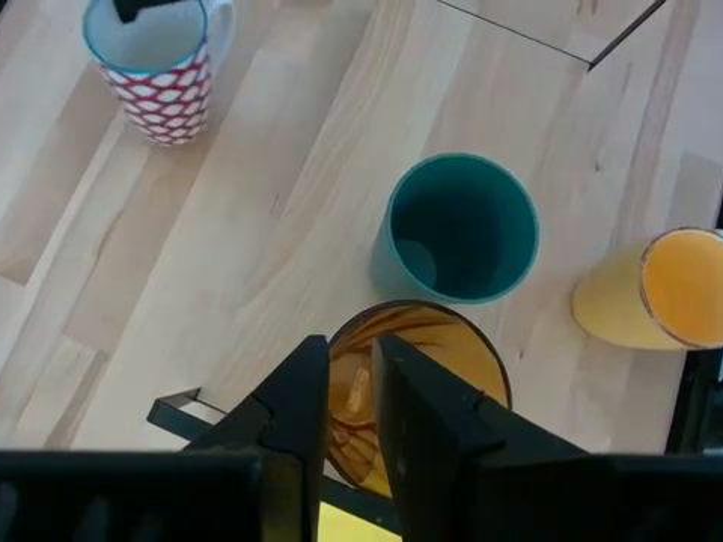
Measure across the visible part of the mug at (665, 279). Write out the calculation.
Actual span ≈ 8.5 cm
Edges: (665, 232), (665, 350)
Span in pixels = 350 - 232 = 118 px
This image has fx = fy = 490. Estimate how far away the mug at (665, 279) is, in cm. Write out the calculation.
Distance from the camera = focal length · actual span / span in pixels = 490 · 8.5 / 118 = 35.3 cm
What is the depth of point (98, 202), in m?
0.432
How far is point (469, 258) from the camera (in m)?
0.349
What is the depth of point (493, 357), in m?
0.231
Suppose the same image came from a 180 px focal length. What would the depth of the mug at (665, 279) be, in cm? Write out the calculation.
Distance from the camera = focal length · actual span / span in pixels = 180 · 8.5 / 118 = 13.0 cm
